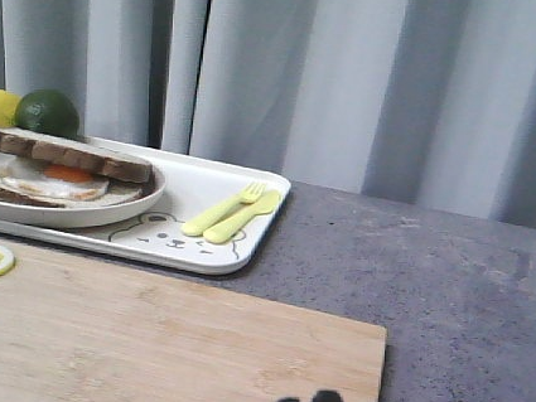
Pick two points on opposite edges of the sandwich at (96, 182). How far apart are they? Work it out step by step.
True size ≈ 13.2 cm
Endpoints: (4, 163), (148, 194)
Apparent size = sqrt((148 - 4)^2 + (194 - 163)^2) = 147 px
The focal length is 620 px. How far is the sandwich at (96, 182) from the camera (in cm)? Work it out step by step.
Distance from the camera = focal length * true size / apparent size = 620 * 13.2 / 147 = 55.7 cm
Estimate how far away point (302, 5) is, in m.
0.747
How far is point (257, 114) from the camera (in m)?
0.790
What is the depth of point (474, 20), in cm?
70.5
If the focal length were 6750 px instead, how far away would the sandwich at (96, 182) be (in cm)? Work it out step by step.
Distance from the camera = focal length * true size / apparent size = 6750 * 13.2 / 147 = 606.1 cm
